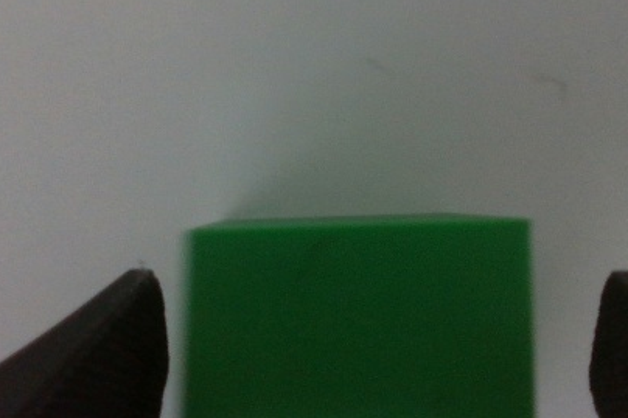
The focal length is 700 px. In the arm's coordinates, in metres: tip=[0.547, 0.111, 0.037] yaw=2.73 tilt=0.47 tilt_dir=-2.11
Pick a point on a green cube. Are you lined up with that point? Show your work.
Green cube: at (359, 317)
Where the gripper would land: (380, 327)
Gap right in the image ~ -0.004 m
Gap up in the image ~ 0.004 m
Image right, in the arm's axes = (cos(yaw), sin(yaw)) = (cos(2.73), sin(2.73)) = (-0.916, 0.400)
Image up, in the arm's axes = (-sin(yaw), cos(yaw)) = (-0.400, -0.916)
Move = gap right * image right + gap up * image up = -0.004 * (-0.916, 0.400) + 0.004 * (-0.400, -0.916) = (0.002, -0.005) m
Goal = tip + move = (0.547, 0.111) + (0.002, -0.005) = (0.549, 0.106) m
Length of the move = sqrt(0.002**2 + (-0.005)**2) = 0.005 m
Lined up (within 0.02 m)? 0.005 < 0.02, so yes
